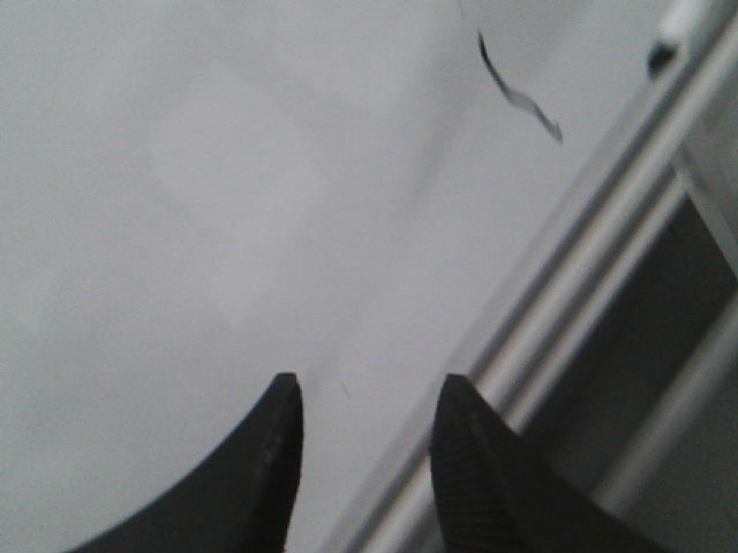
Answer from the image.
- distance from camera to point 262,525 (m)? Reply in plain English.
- The distance between the lens and point 262,525 is 0.080 m.
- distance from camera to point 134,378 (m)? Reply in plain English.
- The distance between the lens and point 134,378 is 0.217 m.
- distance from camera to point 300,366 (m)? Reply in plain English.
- The distance between the lens and point 300,366 is 0.246 m.
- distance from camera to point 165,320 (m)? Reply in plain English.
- The distance between the lens and point 165,320 is 0.216 m.
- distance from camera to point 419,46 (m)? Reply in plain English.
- The distance between the lens and point 419,46 is 0.229 m.
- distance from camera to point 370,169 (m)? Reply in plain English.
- The distance between the lens and point 370,169 is 0.232 m.
